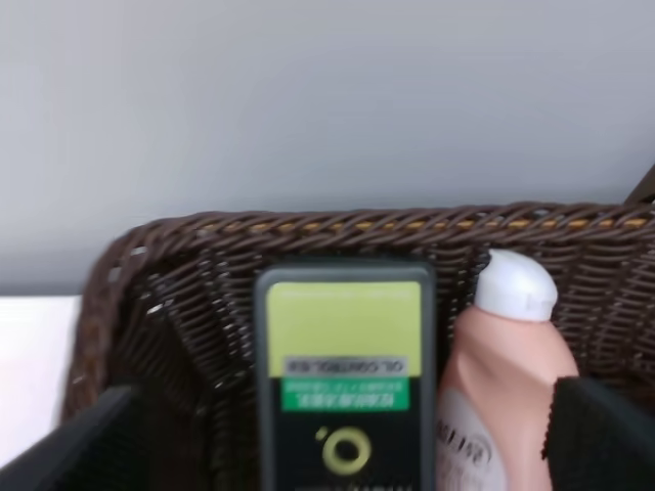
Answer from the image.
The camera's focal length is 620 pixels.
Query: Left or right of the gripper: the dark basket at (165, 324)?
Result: left
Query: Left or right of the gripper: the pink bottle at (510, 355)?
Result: right
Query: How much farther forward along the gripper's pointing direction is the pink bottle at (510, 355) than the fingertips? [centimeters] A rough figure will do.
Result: roughly 9 centimeters
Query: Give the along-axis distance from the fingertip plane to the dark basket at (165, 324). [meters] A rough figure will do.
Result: roughly 0.12 meters
